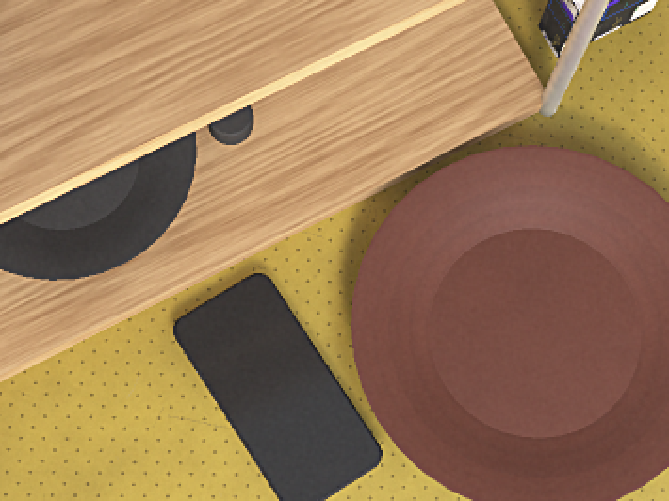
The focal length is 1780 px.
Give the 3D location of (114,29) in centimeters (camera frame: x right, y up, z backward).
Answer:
(-10.5, 10.6, -86.8)

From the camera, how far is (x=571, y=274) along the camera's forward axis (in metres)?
1.163

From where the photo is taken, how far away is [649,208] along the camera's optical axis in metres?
1.160

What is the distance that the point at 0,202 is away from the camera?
2.770ft

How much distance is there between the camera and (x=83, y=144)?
2.799 feet

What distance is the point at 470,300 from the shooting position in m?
1.156

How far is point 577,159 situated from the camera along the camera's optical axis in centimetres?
116.4

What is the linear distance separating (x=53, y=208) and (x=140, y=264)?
6.5cm

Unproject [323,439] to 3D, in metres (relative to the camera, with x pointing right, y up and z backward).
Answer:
(-0.007, -0.119, -1.125)

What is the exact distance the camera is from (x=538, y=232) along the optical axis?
116.9cm

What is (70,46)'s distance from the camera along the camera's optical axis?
865 millimetres

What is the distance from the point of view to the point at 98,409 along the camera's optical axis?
1.132 metres

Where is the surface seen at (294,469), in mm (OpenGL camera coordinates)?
(-25, -137, -1119)
